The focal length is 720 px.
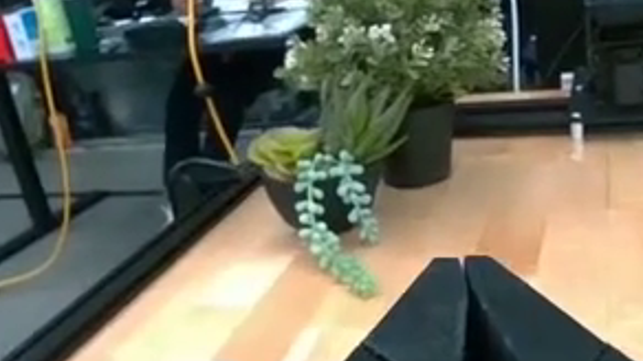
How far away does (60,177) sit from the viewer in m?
3.593

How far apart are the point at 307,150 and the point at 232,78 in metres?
1.727

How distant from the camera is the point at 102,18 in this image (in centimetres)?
238.8

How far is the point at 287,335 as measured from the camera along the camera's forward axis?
45.8 cm

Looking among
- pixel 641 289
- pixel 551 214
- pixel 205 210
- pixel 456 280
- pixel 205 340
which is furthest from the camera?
pixel 205 210

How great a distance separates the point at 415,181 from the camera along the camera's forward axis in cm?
65.2

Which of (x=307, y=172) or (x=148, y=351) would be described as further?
(x=307, y=172)

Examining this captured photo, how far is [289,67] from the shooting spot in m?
0.619

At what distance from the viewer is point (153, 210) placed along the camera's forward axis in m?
3.131

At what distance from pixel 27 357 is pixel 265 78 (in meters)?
1.840

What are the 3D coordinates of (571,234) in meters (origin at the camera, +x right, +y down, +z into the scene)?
(0.187, 0.040, 0.518)

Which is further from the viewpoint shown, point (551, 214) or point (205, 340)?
point (551, 214)

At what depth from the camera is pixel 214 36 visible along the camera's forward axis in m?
2.134

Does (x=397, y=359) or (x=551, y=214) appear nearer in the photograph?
(x=397, y=359)

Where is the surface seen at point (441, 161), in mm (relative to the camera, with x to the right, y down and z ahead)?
(112, -17, 652)

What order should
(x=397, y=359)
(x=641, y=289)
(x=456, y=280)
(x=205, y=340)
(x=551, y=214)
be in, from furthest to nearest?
1. (x=551, y=214)
2. (x=205, y=340)
3. (x=641, y=289)
4. (x=456, y=280)
5. (x=397, y=359)

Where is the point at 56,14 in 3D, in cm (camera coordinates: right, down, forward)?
(-82.0, -52.0, 230.4)

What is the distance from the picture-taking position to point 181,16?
2315 mm

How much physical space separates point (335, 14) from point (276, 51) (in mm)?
1658

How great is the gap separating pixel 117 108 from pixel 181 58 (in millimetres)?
1905

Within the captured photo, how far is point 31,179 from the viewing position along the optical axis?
10.220 feet

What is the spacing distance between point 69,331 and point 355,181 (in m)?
0.223

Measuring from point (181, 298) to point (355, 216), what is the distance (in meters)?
0.140
